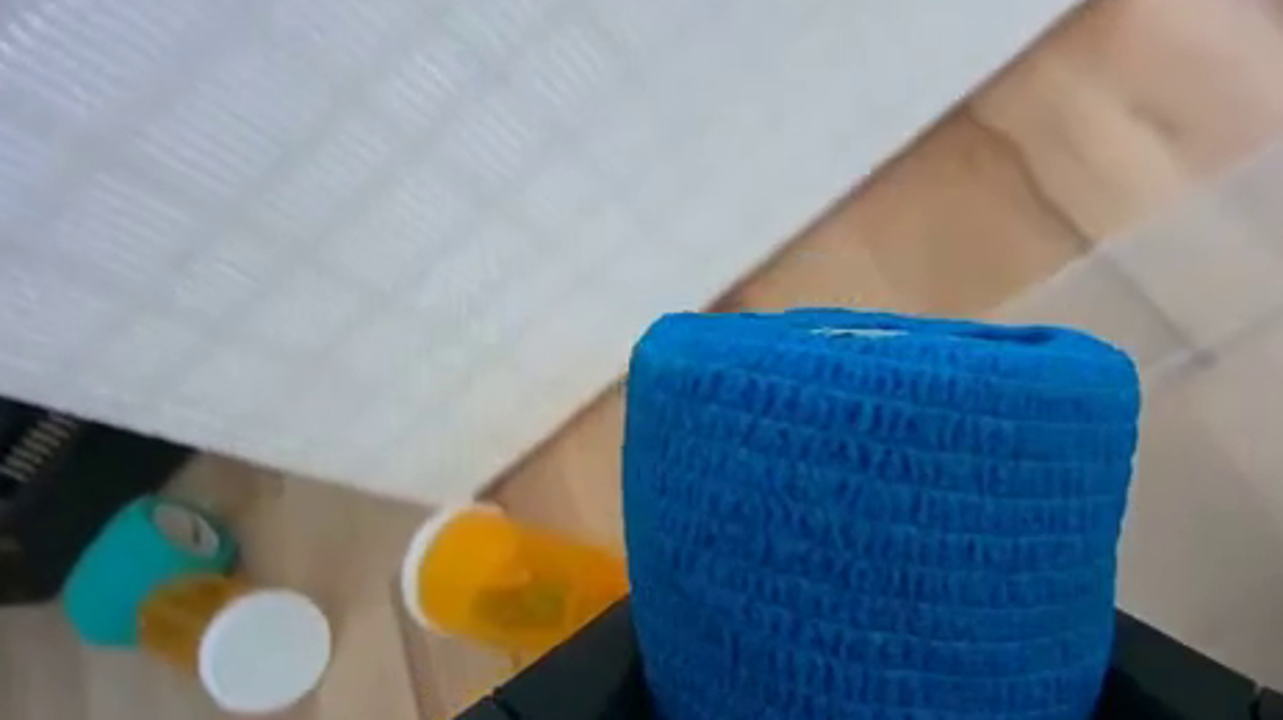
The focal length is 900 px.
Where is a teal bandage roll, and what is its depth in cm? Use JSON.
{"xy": [164, 544], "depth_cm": 36.1}
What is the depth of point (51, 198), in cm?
18.5
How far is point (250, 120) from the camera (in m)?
0.192
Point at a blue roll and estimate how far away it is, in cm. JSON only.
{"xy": [879, 455], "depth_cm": 6.9}
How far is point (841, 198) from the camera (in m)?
0.305
